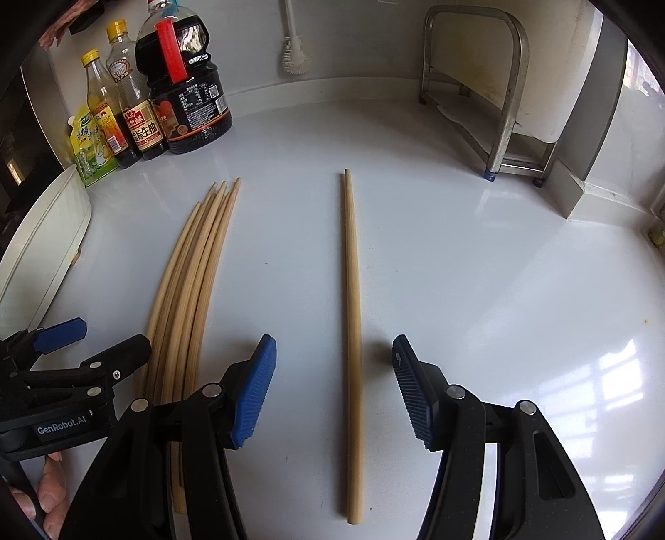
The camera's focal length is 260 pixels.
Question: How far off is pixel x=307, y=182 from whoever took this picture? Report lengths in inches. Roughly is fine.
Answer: Pixel x=307, y=182 sits about 8 inches away.

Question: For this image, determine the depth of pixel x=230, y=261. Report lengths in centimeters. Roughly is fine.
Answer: 16 centimeters or so.

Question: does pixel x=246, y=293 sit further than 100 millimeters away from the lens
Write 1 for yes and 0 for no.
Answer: 1

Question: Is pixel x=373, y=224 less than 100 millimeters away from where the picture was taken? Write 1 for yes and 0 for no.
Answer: 0

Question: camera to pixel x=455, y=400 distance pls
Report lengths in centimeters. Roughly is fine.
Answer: The camera is 7 centimeters from pixel x=455, y=400.

